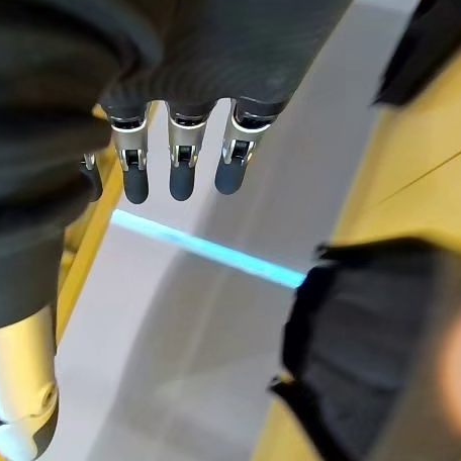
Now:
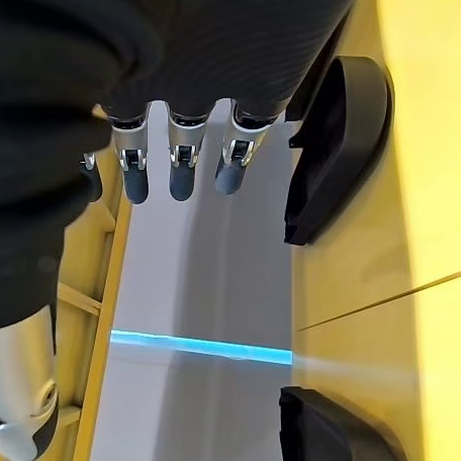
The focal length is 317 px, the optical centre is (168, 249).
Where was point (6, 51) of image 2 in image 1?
on the gripper
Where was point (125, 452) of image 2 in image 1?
[107, 336]
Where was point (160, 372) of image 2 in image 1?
[159, 267]
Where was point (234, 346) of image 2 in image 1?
[247, 257]
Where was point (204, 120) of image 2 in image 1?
on the gripper
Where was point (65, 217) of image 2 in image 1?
on the gripper
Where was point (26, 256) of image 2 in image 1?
on the gripper
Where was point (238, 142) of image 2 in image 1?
on the gripper
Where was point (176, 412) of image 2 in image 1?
[167, 310]
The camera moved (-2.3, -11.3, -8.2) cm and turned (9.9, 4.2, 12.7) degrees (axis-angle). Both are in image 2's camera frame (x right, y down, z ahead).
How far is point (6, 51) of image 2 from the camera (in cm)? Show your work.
In image 1: it moves with the camera, so can't triangulate
Estimated depth: about 4.3 cm
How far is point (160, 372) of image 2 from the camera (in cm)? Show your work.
In image 1: (159, 267)
Lens distortion: small
Corrected for the turn = (159, 267) rotated by (-9.9, -4.2, -12.7) degrees = (146, 327)
Disparity in y = 327 - 372 = -45 px
Pixels from centre = 327 - 249 = 78 px
Depth = (focal length * move down - pixels from centre * move ahead) / disparity = (317 * (-11.3) - 78 * (-8.2)) / (-45) = (-3582.1 - (-639.6)) / (-45) = -2942.5 / (-45) = 65.4 cm
